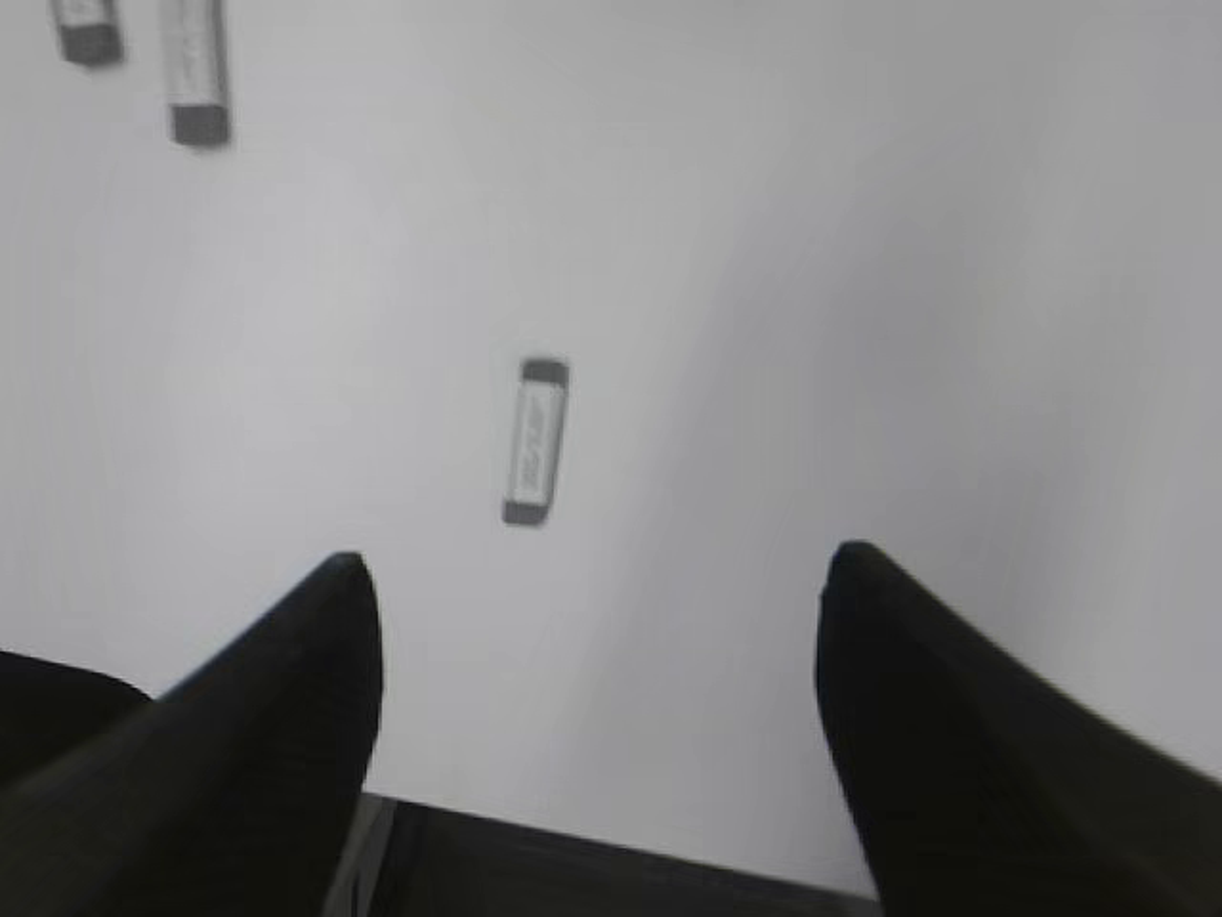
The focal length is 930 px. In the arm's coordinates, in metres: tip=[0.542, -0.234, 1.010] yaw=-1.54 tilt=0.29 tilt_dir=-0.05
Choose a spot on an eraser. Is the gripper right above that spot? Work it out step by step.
Eraser: at (545, 377)
Going straight down, the gripper lands at: (578, 410)
Offset right in the picture ~ -0.013 m
Offset up in the picture ~ 0.012 m
Picture right, in the arm's axes = (cos(yaw), sin(yaw)) = (cos(-1.54), sin(-1.54)) = (0.031, -1.000)
Picture up, in the arm's axes = (-sin(yaw), cos(yaw)) = (1.000, 0.031)
Move = offset right * picture right + offset up * picture up = -0.013 * (0.031, -1.000) + 0.012 * (1.000, 0.031) = (0.012, 0.013) m
Target = tip + move = (0.542, -0.234) + (0.012, 0.013) = (0.554, -0.221) m
Distance to move = sqrt(0.012**2 + 0.013**2) = 0.018 m
Lined up (within 0.02 m)? 0.018 < 0.02, so yes
